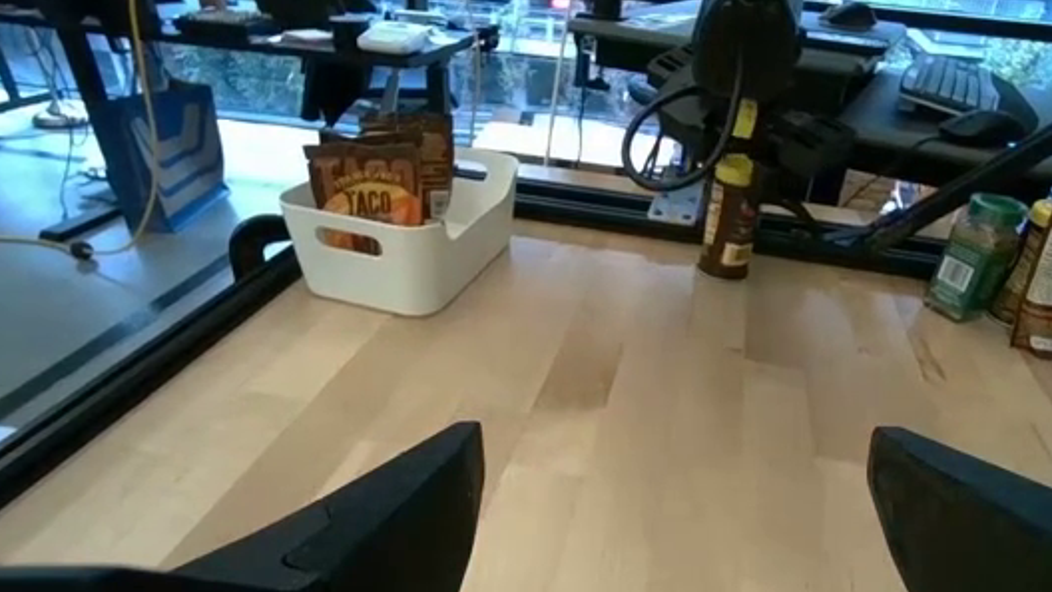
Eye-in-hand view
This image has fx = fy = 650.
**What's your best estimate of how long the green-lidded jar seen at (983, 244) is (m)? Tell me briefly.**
0.109m or so.

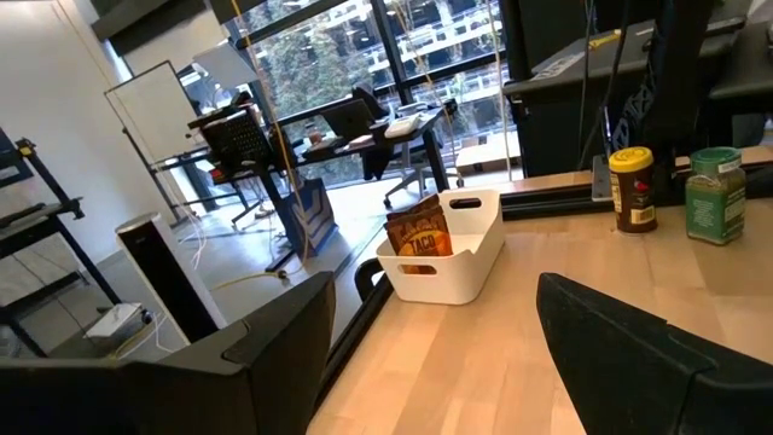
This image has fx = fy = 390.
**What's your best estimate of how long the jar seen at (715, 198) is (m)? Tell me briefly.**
0.111m or so.

